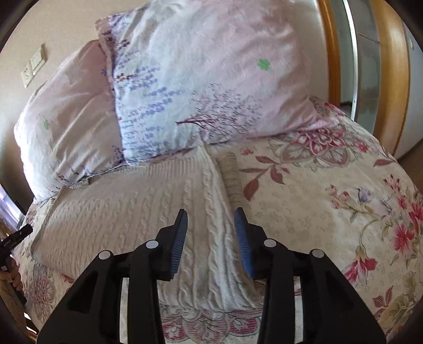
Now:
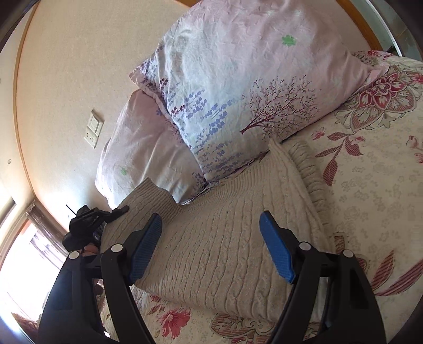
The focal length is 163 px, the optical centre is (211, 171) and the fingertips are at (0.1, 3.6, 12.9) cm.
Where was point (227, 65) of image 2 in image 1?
[195, 56]
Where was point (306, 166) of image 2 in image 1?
[231, 177]
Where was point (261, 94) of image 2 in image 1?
[212, 97]
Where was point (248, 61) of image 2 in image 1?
[216, 63]
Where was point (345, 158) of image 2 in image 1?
[267, 181]
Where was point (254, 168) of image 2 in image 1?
[177, 161]
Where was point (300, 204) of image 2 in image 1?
[220, 210]
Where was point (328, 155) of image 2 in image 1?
[252, 174]
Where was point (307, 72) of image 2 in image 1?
[264, 97]
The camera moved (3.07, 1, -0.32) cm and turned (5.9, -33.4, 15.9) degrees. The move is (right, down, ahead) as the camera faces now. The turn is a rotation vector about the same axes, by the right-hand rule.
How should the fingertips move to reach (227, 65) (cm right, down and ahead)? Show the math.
In image 1: (195, 56)
Lens distortion: too large to triangulate
Estimated depth ≈ 23.1 cm
Right of the camera ≈ 2.8 cm
Down from the camera ≈ -17.9 cm
From the fingertips = (right, down, depth) − fingertips = (2.8, -17.9, 23.1) − (0.1, 3.6, 12.9) = (2.7, -21.5, 10.2) cm
Would closing now pinch that exact spot? no
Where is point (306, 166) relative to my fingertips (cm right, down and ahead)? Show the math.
In image 1: (231, 177)
Lens distortion: too large to triangulate
Estimated depth ≈ 16.7 cm
Right of the camera ≈ 11.1 cm
Down from the camera ≈ -0.6 cm
From the fingertips = (right, down, depth) − fingertips = (11.1, -0.6, 16.7) − (0.1, 3.6, 12.9) = (11.0, -4.2, 3.8) cm
Would closing now pinch that exact spot? no
